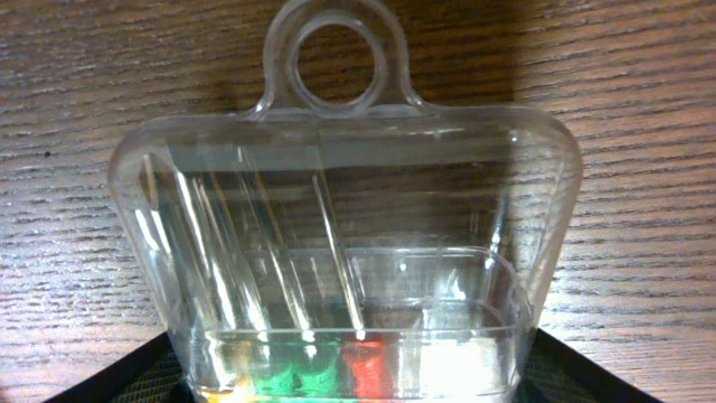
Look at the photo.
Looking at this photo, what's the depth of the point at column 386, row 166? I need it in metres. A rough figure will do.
0.07
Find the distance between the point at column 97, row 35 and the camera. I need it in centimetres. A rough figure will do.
6
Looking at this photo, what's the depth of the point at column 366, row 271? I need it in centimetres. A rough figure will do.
8
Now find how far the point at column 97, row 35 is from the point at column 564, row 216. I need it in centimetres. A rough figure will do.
10
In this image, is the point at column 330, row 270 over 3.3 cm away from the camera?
Yes.
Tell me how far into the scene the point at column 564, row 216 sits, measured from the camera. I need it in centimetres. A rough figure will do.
8
